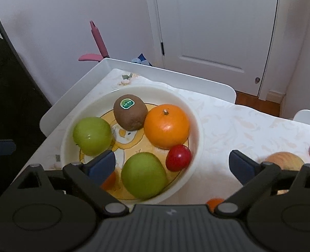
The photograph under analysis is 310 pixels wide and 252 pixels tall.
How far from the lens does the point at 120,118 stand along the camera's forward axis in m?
0.273

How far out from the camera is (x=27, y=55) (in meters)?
0.598

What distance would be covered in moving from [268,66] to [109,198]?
126.4 centimetres

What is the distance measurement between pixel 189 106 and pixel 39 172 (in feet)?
0.724

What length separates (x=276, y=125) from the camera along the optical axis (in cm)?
25.4

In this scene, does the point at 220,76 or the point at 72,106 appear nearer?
the point at 72,106

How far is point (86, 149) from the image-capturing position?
0.793ft

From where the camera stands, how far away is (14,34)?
50.9cm

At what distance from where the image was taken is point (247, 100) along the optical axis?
126.2 centimetres

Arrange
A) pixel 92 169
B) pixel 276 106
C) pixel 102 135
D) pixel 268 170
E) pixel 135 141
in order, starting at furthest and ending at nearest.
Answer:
pixel 276 106, pixel 135 141, pixel 102 135, pixel 92 169, pixel 268 170

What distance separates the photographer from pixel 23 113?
520mm

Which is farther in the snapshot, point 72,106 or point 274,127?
point 72,106

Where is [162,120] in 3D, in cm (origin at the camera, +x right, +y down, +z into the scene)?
(0.9, -0.7, 23.3)

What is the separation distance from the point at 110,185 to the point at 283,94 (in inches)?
52.09

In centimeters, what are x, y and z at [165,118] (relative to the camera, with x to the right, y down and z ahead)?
(1.3, -0.9, 23.4)

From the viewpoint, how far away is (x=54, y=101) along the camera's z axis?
799 millimetres

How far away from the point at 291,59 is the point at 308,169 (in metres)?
1.180

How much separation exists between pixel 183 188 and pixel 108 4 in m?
0.981

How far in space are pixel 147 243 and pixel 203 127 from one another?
0.247 meters

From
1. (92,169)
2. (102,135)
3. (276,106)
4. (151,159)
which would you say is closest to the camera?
(92,169)

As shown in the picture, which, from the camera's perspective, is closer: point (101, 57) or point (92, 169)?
point (92, 169)

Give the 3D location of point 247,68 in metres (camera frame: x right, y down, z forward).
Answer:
(0.613, -0.373, 1.127)

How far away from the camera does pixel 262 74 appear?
1.091 m
